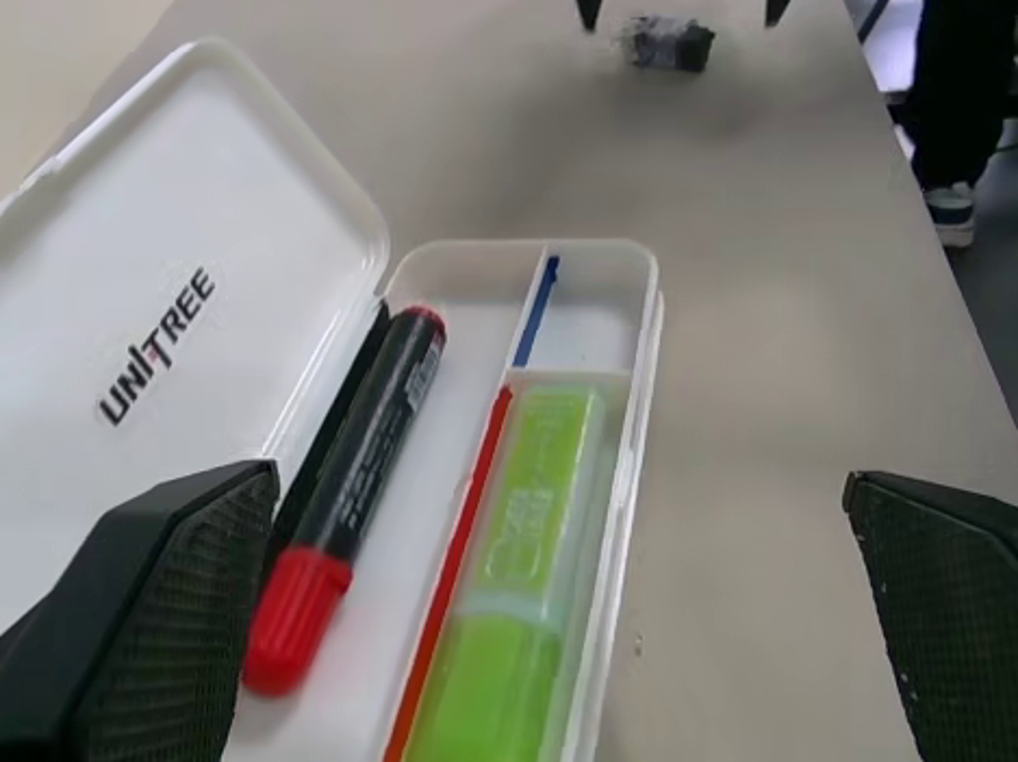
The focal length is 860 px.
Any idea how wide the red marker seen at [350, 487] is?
1.6 centimetres
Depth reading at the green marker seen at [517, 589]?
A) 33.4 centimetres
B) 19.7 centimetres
B
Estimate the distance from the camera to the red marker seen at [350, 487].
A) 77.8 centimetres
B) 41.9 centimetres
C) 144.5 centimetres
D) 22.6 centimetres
D
